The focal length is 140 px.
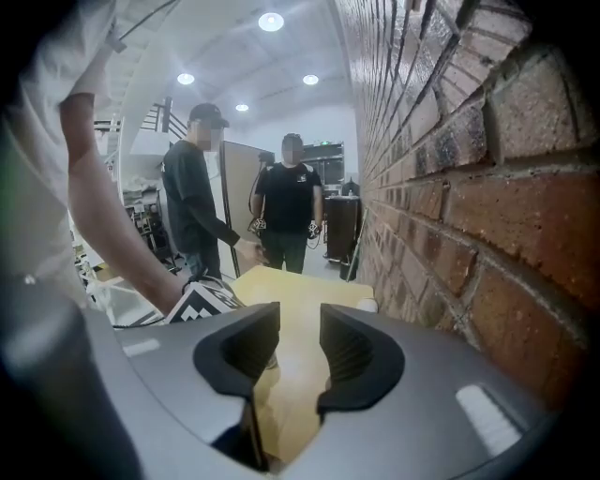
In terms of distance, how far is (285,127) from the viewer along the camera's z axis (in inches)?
188.62

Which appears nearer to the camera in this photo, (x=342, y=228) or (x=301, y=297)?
(x=301, y=297)

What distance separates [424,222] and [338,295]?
0.44 metres

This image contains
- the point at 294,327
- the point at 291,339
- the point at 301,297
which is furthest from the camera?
the point at 301,297

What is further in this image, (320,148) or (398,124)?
(320,148)

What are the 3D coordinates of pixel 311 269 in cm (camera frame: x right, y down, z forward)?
(19.0, 56.1, 215.9)

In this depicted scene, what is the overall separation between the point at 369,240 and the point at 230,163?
167.9 centimetres

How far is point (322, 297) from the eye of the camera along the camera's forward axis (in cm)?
51.7

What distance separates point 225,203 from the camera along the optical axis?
1560 mm

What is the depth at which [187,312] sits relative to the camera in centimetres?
11.7

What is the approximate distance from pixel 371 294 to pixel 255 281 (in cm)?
50.8

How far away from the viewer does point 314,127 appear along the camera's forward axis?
4.59 meters

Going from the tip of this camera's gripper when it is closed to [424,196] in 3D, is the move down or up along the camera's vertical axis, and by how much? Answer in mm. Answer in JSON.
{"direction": "up", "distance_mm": 109}

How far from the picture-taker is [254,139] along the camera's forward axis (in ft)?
16.75

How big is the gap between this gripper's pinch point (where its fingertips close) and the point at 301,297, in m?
0.46

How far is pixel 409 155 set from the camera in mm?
210

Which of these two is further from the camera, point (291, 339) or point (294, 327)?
point (294, 327)

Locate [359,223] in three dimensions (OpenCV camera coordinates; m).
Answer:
(0.861, -0.142, 1.941)

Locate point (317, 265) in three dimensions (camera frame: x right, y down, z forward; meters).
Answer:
(0.292, 0.529, 2.273)

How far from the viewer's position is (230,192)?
156.8cm

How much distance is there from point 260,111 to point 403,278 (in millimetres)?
7120

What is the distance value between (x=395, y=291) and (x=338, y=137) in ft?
18.71

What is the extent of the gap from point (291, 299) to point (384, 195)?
0.52 metres

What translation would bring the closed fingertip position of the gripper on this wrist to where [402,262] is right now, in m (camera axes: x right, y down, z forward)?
(0.218, 0.007, 0.144)

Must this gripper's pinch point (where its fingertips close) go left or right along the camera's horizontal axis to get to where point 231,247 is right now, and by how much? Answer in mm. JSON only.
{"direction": "left", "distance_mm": 869}

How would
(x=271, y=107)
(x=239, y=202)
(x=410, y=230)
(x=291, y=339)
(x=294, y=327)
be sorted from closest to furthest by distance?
(x=410, y=230) → (x=291, y=339) → (x=294, y=327) → (x=239, y=202) → (x=271, y=107)

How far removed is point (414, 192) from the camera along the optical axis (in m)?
0.20
